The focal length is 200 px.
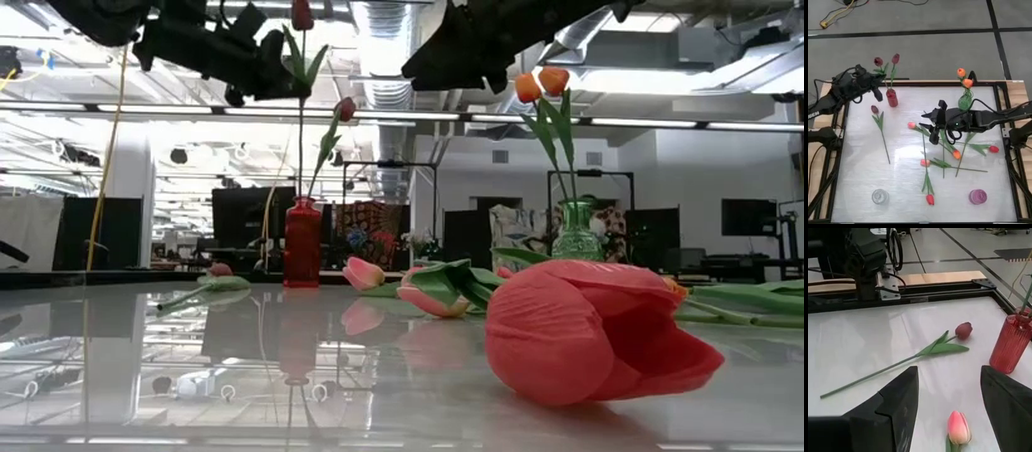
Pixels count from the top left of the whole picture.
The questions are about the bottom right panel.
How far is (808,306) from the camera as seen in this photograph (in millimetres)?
500

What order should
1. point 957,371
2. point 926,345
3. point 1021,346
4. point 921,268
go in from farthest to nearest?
point 921,268
point 926,345
point 957,371
point 1021,346

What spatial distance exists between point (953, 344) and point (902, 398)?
0.38 metres

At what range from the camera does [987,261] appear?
121.78 inches

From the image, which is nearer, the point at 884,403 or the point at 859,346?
the point at 884,403

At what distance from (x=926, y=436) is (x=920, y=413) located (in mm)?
37

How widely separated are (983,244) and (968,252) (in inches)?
21.58

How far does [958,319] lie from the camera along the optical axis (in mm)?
522

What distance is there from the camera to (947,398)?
0.35 m

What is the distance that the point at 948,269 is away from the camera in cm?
280.0

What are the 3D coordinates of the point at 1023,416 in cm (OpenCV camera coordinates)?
(3.4, 2.5, 6.3)

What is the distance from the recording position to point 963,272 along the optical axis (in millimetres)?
714

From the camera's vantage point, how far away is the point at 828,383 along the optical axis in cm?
36.7

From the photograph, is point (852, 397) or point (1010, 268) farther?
point (1010, 268)

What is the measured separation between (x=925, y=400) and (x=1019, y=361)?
0.23 meters

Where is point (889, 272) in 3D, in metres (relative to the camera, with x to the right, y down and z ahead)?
(-0.095, -0.210, 0.632)

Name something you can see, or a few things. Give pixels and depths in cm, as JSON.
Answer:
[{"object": "pink tulip", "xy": [958, 427], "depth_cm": 27.7}]

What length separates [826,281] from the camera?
613mm
